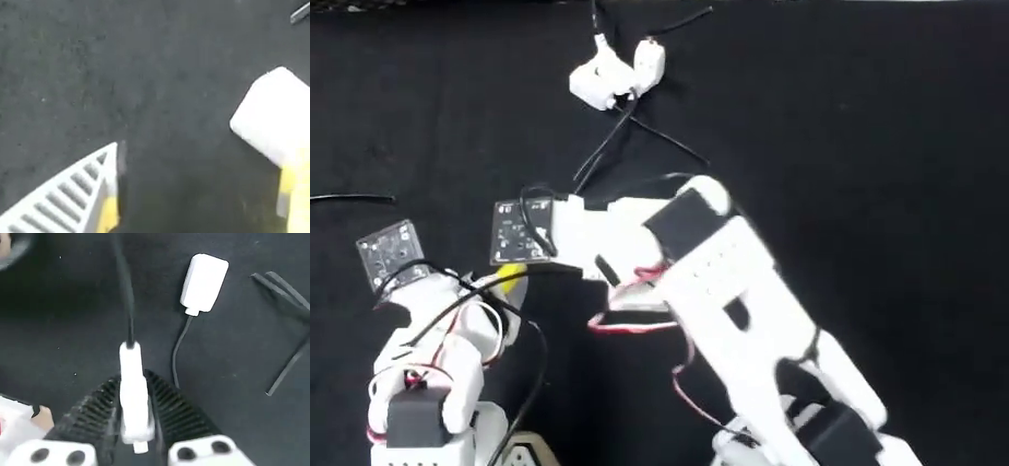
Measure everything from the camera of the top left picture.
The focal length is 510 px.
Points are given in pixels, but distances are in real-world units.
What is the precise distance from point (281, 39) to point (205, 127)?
0.202ft

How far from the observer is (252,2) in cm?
24.4

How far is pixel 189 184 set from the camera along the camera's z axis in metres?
0.211

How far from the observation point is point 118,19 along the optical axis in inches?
8.70

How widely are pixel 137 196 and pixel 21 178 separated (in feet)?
0.148

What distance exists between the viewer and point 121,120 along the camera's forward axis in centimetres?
21.0

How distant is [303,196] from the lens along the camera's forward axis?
10.3 cm

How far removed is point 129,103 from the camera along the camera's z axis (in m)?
0.213

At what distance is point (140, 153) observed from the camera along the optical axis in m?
0.208

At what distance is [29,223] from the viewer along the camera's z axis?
96 mm

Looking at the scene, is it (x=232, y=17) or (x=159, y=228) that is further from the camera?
(x=232, y=17)

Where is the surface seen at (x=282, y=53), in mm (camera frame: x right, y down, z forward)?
(61, -30, 242)

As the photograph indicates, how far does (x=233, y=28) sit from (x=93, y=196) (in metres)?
0.153

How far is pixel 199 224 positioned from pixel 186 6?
0.320 ft

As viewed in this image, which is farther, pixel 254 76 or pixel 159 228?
pixel 254 76

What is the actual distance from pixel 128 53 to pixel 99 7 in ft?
0.080

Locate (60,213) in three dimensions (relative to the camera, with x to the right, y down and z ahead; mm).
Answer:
(-18, 19, 100)

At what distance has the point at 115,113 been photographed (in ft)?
0.688

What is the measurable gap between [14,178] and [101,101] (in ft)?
0.149

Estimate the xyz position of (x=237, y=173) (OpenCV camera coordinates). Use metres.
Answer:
(0.035, 0.024, 0.219)
